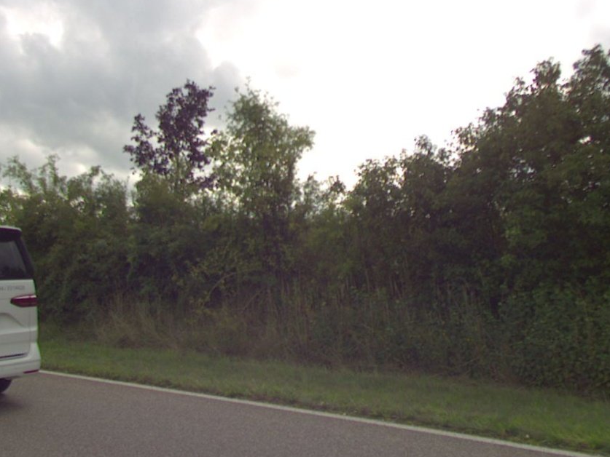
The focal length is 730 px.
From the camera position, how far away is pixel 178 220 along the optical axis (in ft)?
46.5

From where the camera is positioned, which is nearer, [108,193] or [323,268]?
[323,268]

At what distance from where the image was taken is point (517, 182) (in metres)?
9.37

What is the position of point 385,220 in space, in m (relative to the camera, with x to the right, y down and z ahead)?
(1.24, -0.12, 11.40)

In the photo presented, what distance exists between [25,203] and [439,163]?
8.69 metres

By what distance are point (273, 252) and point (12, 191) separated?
261 inches

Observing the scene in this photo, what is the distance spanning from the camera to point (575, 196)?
9.46 m

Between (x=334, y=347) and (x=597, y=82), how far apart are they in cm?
503

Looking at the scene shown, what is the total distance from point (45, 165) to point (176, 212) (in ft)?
13.0

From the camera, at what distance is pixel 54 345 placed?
6261mm

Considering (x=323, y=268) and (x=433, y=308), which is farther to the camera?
(x=323, y=268)

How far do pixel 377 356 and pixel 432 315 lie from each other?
1182 mm

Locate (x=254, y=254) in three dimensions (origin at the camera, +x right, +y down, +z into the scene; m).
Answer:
(-0.89, 0.44, 12.58)

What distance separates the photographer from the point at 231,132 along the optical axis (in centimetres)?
1288

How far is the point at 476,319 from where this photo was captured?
931 centimetres

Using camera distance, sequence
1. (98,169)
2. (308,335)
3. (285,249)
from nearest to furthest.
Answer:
1. (308,335)
2. (285,249)
3. (98,169)

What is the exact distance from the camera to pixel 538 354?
8.67 meters

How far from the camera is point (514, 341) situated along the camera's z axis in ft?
29.9

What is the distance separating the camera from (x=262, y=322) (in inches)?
472

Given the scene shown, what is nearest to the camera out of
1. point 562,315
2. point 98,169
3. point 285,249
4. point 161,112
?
point 562,315

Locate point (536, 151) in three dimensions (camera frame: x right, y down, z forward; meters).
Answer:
(3.03, -0.98, 9.81)

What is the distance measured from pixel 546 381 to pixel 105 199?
9.29 meters

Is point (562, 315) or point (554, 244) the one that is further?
point (554, 244)
